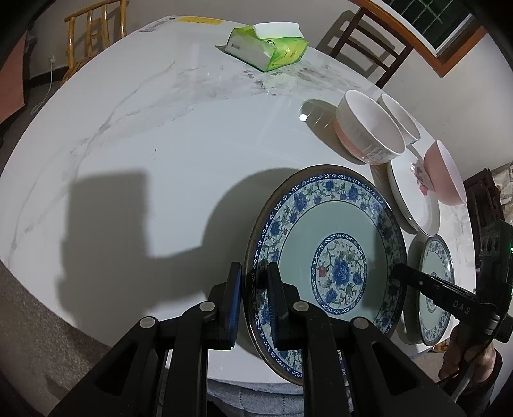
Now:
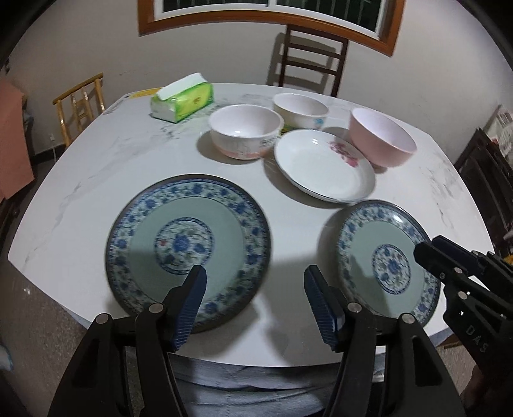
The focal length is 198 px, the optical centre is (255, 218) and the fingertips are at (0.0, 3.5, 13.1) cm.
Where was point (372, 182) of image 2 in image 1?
[437, 217]
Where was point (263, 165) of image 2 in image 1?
[371, 172]
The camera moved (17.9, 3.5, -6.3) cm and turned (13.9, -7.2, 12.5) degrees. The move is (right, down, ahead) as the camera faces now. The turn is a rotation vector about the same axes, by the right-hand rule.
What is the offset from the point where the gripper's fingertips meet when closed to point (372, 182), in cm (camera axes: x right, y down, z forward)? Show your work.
Match in image 1: (437, 217)
Lens distortion: too large to triangulate
Depth by eye ≈ 27.3 cm
Right of the camera ≈ 18.6 cm
Down from the camera ≈ -5.8 cm
Offset = (right, down, depth) - fingertips = (18.6, -5.8, 27.3) - (0.0, 3.5, 13.1) = (18.6, -9.3, 14.2) cm
Between the fingers? no
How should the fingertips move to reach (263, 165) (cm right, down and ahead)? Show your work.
Match in image 1: (371, 172)
Lens distortion: too large to triangulate
Depth by eye ≈ 30.8 cm
Right of the camera = (x - centre x) × depth / focal length = (263 - 255) × 30.8 / 198 = 1.2 cm
Down from the camera = (y - centre y) × depth / focal length = (165 - 218) × 30.8 / 198 = -8.2 cm
Offset = (right, down, depth) - fingertips = (1.2, -8.2, 30.8) - (0.0, 3.5, 13.1) = (1.2, -11.7, 17.7) cm
Between the fingers? no
